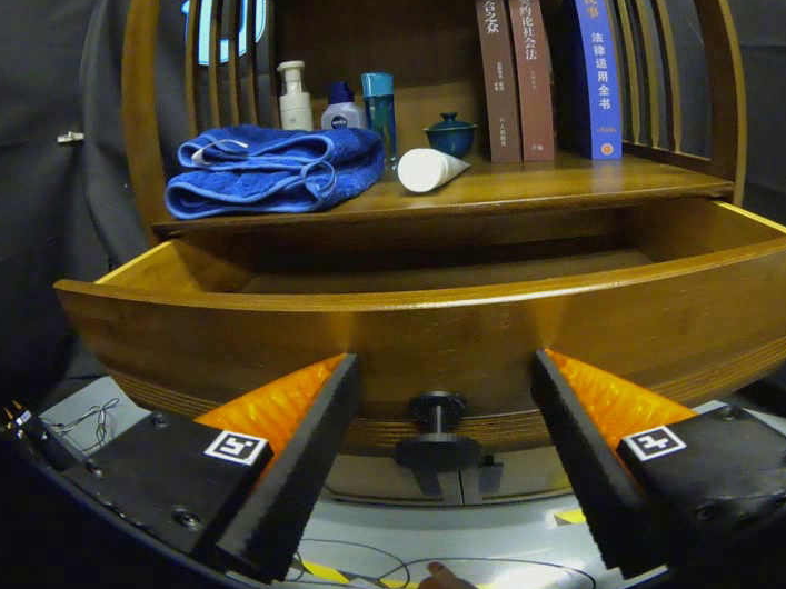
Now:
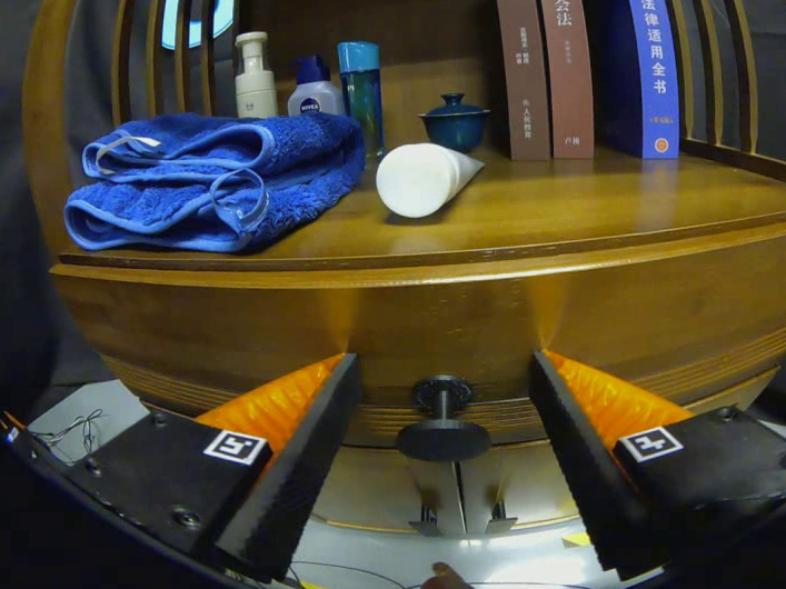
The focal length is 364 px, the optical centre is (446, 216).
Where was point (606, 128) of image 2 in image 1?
[563, 137]
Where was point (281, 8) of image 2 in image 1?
[308, 37]
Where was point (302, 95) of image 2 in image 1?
[333, 112]
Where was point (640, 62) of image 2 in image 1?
[589, 85]
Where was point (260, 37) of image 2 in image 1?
[299, 65]
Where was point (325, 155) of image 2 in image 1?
[359, 156]
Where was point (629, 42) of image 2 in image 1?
[581, 70]
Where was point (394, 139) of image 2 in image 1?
[404, 146]
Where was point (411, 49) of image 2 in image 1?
[415, 74]
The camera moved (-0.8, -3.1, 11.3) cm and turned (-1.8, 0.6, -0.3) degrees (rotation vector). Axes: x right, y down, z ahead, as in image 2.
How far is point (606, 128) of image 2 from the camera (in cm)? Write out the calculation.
In image 1: (563, 137)
Lens distortion: too large to triangulate
Depth ≈ 37.1 cm
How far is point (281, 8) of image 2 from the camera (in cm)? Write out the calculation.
In image 1: (308, 37)
Lens distortion: too large to triangulate
Depth ≈ 39.1 cm
